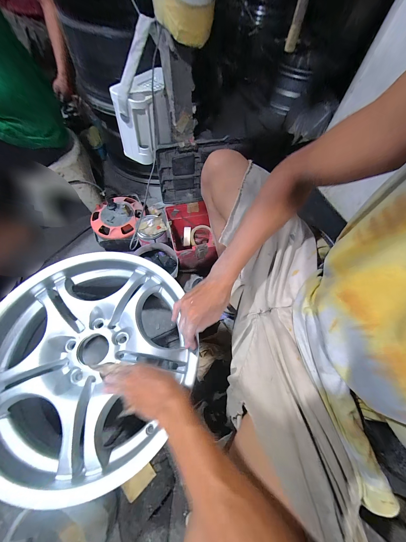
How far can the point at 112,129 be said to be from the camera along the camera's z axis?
0.794 m

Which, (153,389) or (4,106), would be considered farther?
(4,106)

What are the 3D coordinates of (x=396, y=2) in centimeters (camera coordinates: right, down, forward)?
(29.9, -41.5, 31.3)

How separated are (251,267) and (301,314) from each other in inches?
5.92

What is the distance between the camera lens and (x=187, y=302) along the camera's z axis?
0.378m

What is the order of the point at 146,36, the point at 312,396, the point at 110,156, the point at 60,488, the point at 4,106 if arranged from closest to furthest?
1. the point at 312,396
2. the point at 60,488
3. the point at 146,36
4. the point at 4,106
5. the point at 110,156

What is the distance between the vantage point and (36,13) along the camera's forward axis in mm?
803

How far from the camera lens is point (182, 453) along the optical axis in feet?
0.793

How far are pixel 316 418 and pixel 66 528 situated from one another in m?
0.545

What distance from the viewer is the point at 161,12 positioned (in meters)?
0.344

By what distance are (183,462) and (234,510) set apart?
7.0 cm

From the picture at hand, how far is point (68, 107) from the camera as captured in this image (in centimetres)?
101.4

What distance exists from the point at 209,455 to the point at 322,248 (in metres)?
0.380

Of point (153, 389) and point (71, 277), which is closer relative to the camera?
point (153, 389)

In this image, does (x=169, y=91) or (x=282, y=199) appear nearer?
(x=282, y=199)

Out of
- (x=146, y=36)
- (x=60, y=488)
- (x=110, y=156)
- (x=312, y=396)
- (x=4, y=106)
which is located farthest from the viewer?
(x=110, y=156)

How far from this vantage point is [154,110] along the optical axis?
495mm

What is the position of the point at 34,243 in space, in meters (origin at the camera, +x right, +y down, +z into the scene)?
(-0.685, -0.110, 0.827)

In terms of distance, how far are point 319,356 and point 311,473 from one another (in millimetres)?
139

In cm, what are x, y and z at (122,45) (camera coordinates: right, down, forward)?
(-21.3, -60.0, 54.1)

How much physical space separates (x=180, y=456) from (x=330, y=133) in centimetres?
45.6

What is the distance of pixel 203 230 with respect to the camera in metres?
0.821

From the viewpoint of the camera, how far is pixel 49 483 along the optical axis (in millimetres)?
336
